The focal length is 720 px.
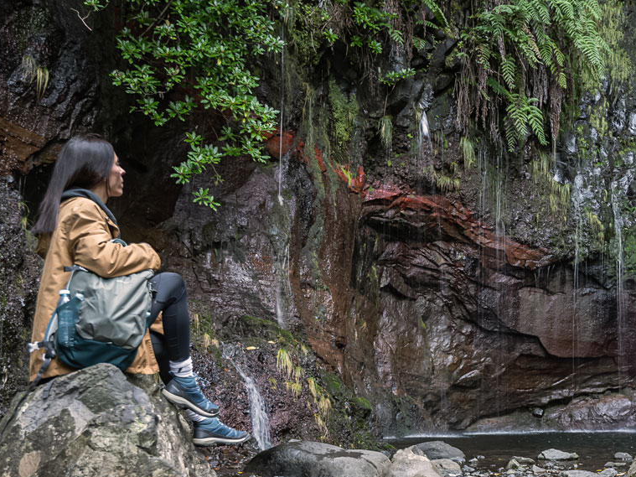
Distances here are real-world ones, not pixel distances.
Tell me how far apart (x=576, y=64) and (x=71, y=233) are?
42.2 ft

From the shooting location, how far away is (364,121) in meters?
12.6

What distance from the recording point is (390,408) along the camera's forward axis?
12312 millimetres

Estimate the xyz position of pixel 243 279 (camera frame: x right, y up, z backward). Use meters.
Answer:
(-0.93, -0.57, -9.86)

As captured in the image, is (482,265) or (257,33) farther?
(482,265)

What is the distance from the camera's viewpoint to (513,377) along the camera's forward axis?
14.0 m

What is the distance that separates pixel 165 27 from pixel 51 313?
4.96m

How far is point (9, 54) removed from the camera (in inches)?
314

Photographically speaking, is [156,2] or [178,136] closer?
[156,2]

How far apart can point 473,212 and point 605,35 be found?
5.00m

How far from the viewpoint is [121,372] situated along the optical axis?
2.82 m

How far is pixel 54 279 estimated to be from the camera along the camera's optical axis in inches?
125

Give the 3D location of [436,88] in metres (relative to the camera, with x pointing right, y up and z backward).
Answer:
(2.19, 2.67, -13.11)

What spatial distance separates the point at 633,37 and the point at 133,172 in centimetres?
1082

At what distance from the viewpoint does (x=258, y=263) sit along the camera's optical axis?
10.1 metres

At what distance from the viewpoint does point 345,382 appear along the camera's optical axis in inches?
412

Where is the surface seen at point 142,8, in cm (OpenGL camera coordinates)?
(-168, 226, -789)

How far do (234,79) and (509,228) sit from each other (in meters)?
7.46

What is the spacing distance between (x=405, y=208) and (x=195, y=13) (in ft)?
20.6

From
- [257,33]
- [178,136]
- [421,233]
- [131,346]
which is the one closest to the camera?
[131,346]

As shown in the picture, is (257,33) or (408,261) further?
(408,261)

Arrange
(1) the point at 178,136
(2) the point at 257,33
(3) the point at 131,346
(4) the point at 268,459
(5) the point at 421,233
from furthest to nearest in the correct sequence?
1. (5) the point at 421,233
2. (1) the point at 178,136
3. (2) the point at 257,33
4. (4) the point at 268,459
5. (3) the point at 131,346

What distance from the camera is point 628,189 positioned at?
13.9 meters
